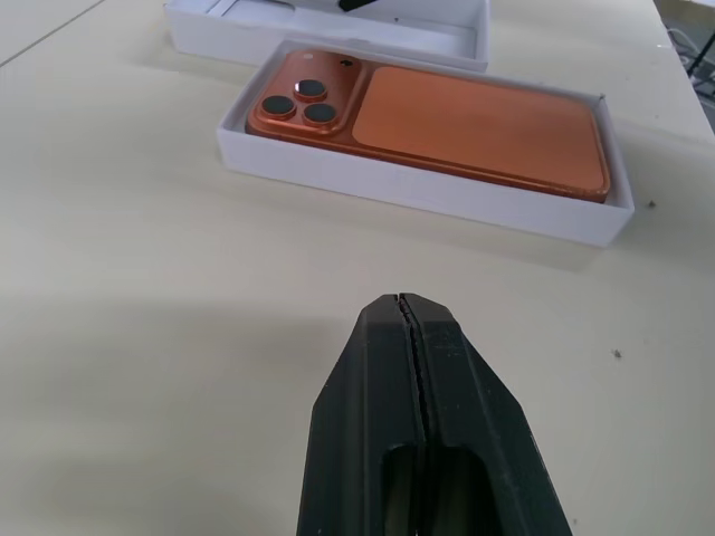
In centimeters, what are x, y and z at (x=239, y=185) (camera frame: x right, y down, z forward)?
(-5.1, -3.6, 18.9)

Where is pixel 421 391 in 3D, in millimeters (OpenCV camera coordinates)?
(9, 18, 65)

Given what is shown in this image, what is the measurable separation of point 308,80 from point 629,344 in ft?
0.550

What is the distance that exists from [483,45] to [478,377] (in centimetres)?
25.4

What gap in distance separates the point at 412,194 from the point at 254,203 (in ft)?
0.216

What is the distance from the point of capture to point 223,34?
242 millimetres

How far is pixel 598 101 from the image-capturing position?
0.223 m

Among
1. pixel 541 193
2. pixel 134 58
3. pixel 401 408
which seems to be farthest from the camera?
pixel 134 58

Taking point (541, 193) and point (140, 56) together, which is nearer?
point (541, 193)

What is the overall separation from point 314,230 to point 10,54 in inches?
8.08

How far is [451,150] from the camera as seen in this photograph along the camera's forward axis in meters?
0.180

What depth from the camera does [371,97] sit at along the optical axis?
0.651 feet

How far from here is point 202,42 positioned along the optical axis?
24.7cm

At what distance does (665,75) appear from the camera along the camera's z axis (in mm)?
298

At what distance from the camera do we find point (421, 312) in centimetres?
8.2

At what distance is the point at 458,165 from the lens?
0.174 m

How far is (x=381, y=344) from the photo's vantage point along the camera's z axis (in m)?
0.072

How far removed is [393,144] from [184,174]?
9.0cm

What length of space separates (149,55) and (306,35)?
91 millimetres

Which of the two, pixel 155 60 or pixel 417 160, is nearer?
pixel 417 160

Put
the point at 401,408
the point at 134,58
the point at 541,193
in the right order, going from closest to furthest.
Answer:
the point at 401,408, the point at 541,193, the point at 134,58

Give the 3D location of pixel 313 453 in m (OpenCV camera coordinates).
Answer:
(-0.006, 0.026, 0.061)

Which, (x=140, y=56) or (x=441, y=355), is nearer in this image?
(x=441, y=355)
